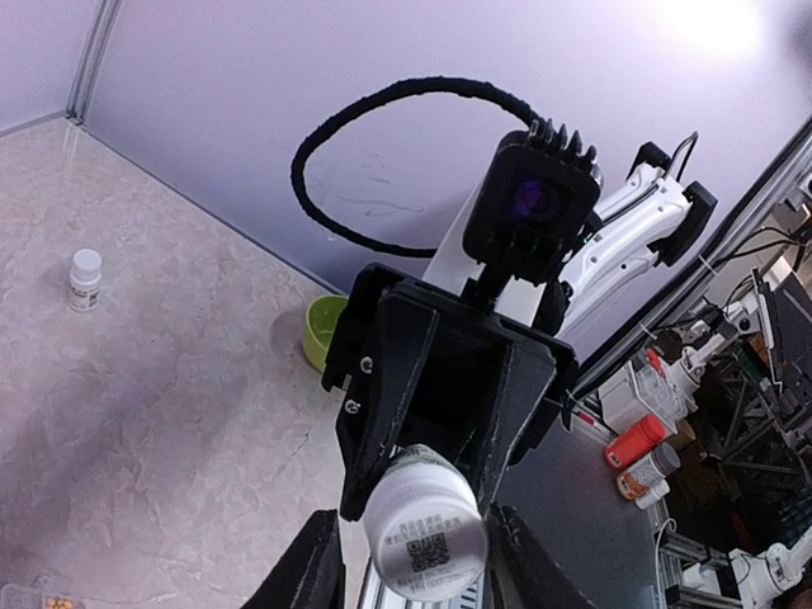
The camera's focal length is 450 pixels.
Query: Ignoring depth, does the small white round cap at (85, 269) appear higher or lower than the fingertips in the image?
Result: higher
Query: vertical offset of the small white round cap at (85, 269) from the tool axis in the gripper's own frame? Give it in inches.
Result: down 1.3 inches
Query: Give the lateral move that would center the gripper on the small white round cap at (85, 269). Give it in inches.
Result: left 11.7 inches
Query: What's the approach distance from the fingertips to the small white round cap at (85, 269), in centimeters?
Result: 25.9 centimeters
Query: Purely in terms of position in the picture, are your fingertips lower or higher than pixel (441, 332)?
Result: lower
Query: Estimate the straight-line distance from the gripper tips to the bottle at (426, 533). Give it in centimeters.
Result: 0.9 centimeters
